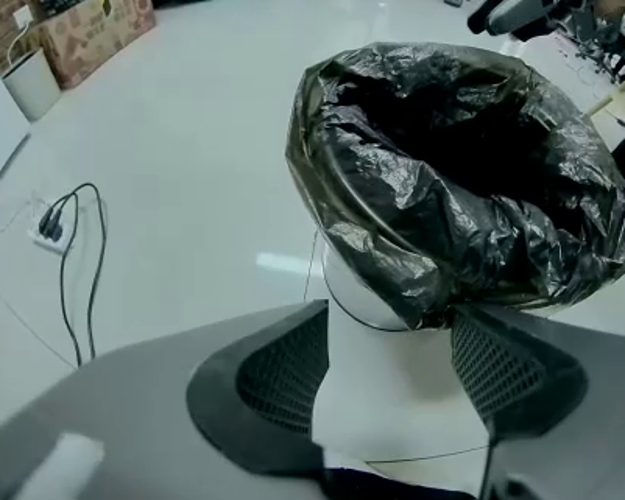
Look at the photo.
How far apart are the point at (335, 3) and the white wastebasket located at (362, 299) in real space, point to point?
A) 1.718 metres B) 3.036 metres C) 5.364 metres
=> A)
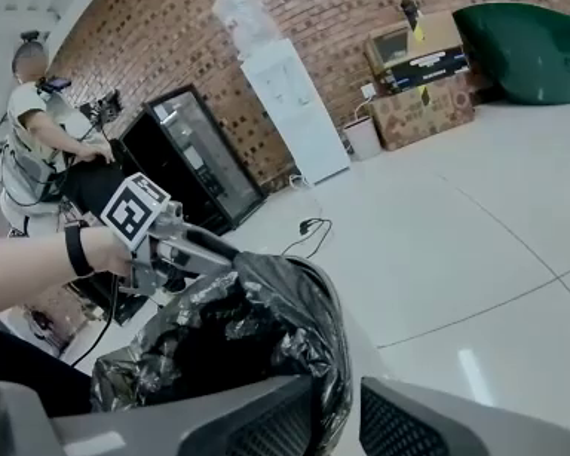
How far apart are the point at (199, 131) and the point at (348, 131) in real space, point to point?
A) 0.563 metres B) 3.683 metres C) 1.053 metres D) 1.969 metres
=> C)
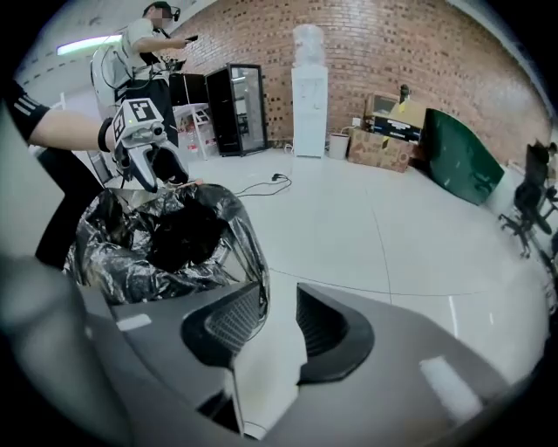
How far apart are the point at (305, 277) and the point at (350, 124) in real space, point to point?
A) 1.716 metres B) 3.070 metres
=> A)
